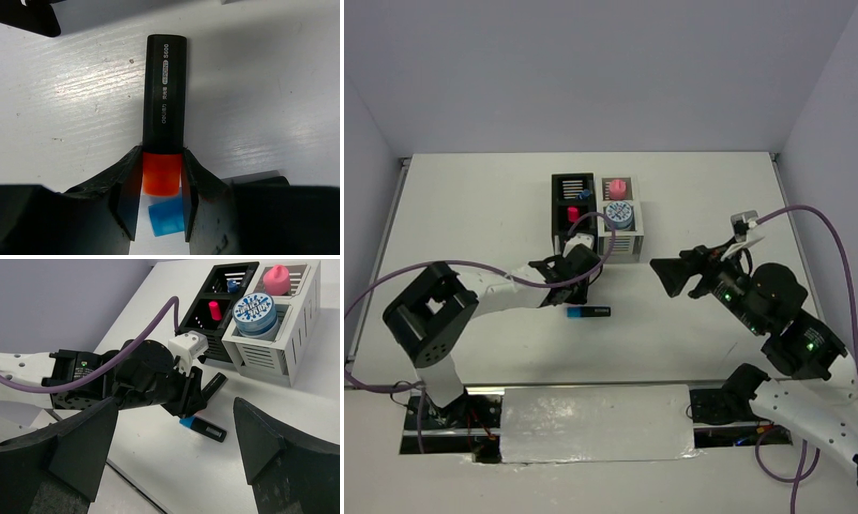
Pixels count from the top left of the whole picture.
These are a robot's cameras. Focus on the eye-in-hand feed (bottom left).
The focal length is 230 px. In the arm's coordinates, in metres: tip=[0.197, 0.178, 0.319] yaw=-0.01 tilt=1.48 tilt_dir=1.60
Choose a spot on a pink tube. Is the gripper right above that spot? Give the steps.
Pink tube: at (276, 279)
Spot straight below the gripper: (268, 478)
Offset right in the picture ~ 0.099 m
Offset up in the picture ~ 0.272 m
Picture right, in the arm's axes = (cos(yaw), sin(yaw)) = (cos(-0.01), sin(-0.01)) = (1.000, -0.010)
Picture up, in the arm's axes = (-sin(yaw), cos(yaw)) = (0.010, 1.000)
Move = offset right * picture right + offset up * picture up = 0.099 * (1.000, -0.010) + 0.272 * (0.010, 1.000) = (0.102, 0.271) m
New position = tip + move = (0.197, 0.178) + (0.102, 0.271) = (0.299, 0.449) m
Distance to move = sqrt(0.102**2 + 0.271**2) = 0.290 m
Lined up (within 0.02 m)? 0.290 >= 0.02, so no
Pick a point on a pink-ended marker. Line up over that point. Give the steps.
Pink-ended marker: at (213, 310)
Spot straight below the gripper: (268, 478)
Offset right in the picture ~ -0.023 m
Offset up in the picture ~ 0.293 m
Picture right, in the arm's axes = (cos(yaw), sin(yaw)) = (cos(-0.01), sin(-0.01)) = (1.000, -0.010)
Picture up, in the arm's axes = (-sin(yaw), cos(yaw)) = (0.010, 1.000)
Move = offset right * picture right + offset up * picture up = -0.023 * (1.000, -0.010) + 0.293 * (0.010, 1.000) = (-0.020, 0.293) m
New position = tip + move = (0.197, 0.178) + (-0.020, 0.293) = (0.177, 0.471) m
Distance to move = sqrt((-0.020)**2 + 0.293**2) = 0.294 m
Lined up before the move (within 0.02 m)? 0.294 >= 0.02, so no
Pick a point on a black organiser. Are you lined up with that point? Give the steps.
Black organiser: at (192, 323)
Spot straight below the gripper: (268, 478)
Offset right in the picture ~ -0.073 m
Offset up in the picture ~ 0.287 m
Picture right, in the arm's axes = (cos(yaw), sin(yaw)) = (cos(-0.01), sin(-0.01)) = (1.000, -0.010)
Picture up, in the arm's axes = (-sin(yaw), cos(yaw)) = (0.010, 1.000)
Move = offset right * picture right + offset up * picture up = -0.073 * (1.000, -0.010) + 0.287 * (0.010, 1.000) = (-0.070, 0.288) m
New position = tip + move = (0.197, 0.178) + (-0.070, 0.288) = (0.127, 0.466) m
Distance to move = sqrt((-0.070)**2 + 0.288**2) = 0.296 m
Lined up (within 0.02 m)? 0.296 >= 0.02, so no
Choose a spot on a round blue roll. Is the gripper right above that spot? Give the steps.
Round blue roll: at (254, 314)
Spot straight below the gripper: (268, 478)
Offset right in the picture ~ 0.053 m, after correcting for the viewing angle (in raw pixels, the point is left of the landing spot)
Offset up in the picture ~ 0.196 m
Picture right, in the arm's axes = (cos(yaw), sin(yaw)) = (cos(-0.01), sin(-0.01)) = (1.000, -0.010)
Picture up, in the arm's axes = (-sin(yaw), cos(yaw)) = (0.010, 1.000)
Move = offset right * picture right + offset up * picture up = 0.053 * (1.000, -0.010) + 0.196 * (0.010, 1.000) = (0.055, 0.195) m
New position = tip + move = (0.197, 0.178) + (0.055, 0.195) = (0.252, 0.373) m
Distance to move = sqrt(0.055**2 + 0.195**2) = 0.203 m
Lined up (within 0.02 m)? 0.203 >= 0.02, so no
